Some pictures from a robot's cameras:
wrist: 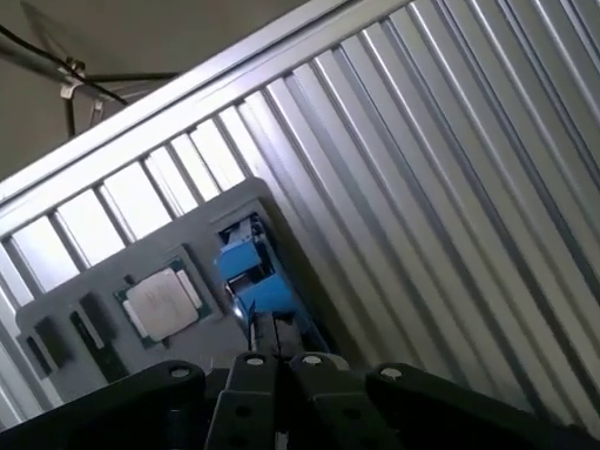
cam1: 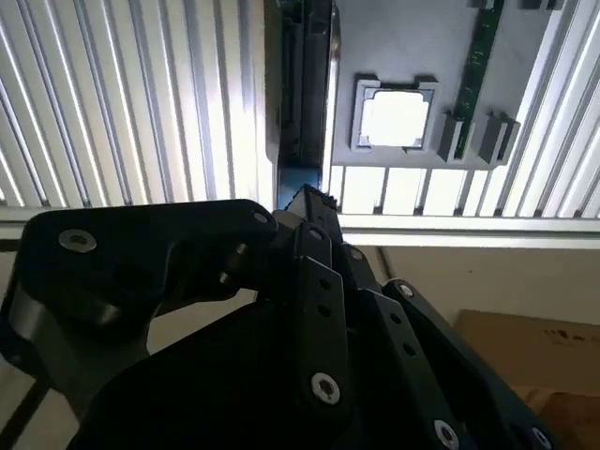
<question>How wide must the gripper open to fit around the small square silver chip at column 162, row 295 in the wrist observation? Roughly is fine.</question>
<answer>Something like 5 cm.</answer>
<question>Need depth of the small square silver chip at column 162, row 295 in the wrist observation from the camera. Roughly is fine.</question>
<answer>The camera is 32 cm from the small square silver chip at column 162, row 295 in the wrist observation.</answer>
